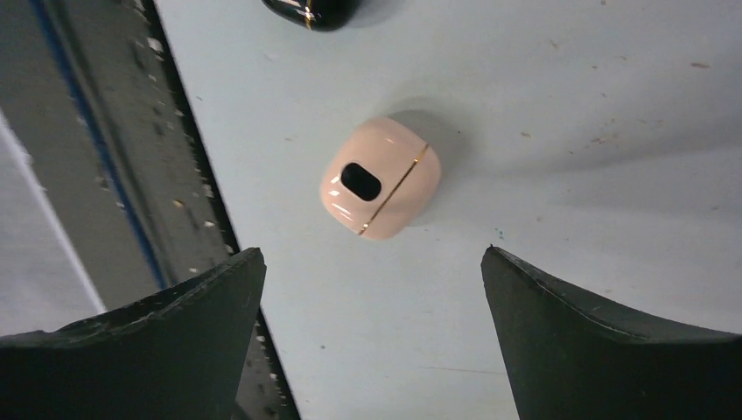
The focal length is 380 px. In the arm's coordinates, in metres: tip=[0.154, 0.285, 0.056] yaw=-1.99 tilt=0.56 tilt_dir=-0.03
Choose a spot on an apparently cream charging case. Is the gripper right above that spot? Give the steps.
Apparently cream charging case: pixel (382, 177)
Going straight down, the gripper lands at: (384, 231)
Offset right in the image: about -0.001 m
Offset up in the image: about 0.026 m
Image right, in the arm's axes = (cos(yaw), sin(yaw)) = (cos(-1.99), sin(-1.99)) = (-0.407, -0.913)
Image up, in the arm's axes = (-sin(yaw), cos(yaw)) = (0.913, -0.407)
Move = offset right * image right + offset up * image up = -0.001 * (-0.407, -0.913) + 0.026 * (0.913, -0.407) = (0.024, -0.010) m
Target = tip + move = (0.154, 0.285) + (0.024, -0.010) = (0.178, 0.275) m
Distance to move = sqrt(0.024^2 + (-0.010)^2) = 0.026 m
Lined up (within 0.02 m)? 0.026 >= 0.02, so no
